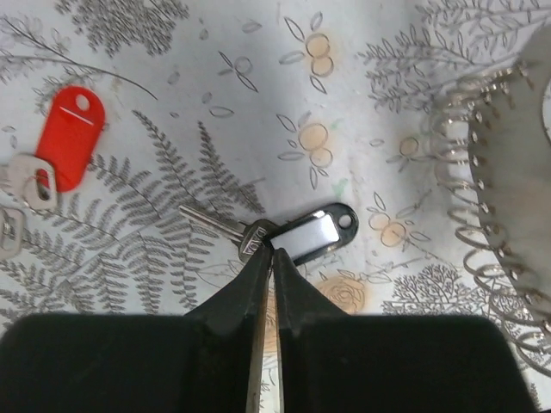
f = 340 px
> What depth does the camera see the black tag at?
157 mm
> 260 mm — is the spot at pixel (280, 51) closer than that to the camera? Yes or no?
yes
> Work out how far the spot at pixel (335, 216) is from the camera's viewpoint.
156 mm
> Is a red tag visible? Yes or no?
yes
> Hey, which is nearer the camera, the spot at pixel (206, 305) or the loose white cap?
not visible
